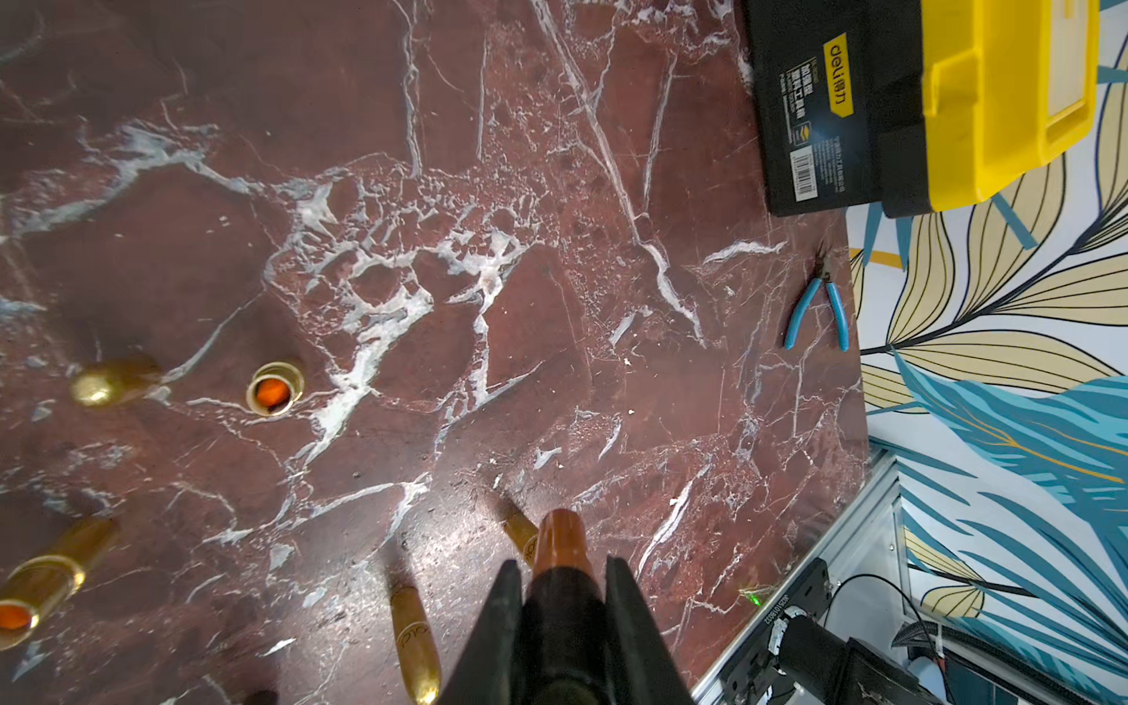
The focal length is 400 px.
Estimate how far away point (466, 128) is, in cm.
24.6
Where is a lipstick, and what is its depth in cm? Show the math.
Location: (562, 539)
Edges: (537, 544), (586, 545)
Size in the image = √((586 - 537)² + (545 - 544)²) = 49 px
Actual size ≈ 1.4 cm
Distance from the camera = focal length · actual size / size in the image = 400 · 1.4 / 49 = 11.4 cm
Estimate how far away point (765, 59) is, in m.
0.351
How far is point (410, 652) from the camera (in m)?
0.206
